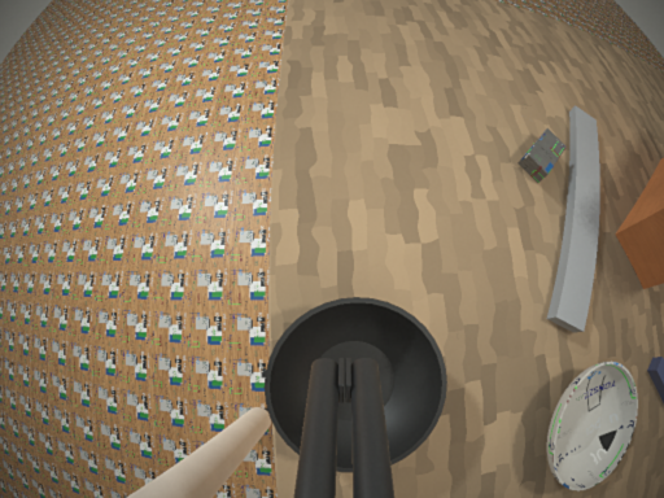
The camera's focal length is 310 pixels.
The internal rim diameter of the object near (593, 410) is 4 inches.
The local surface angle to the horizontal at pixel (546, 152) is 0 deg.
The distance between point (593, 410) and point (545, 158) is 9 inches.
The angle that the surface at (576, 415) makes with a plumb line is 90 deg.
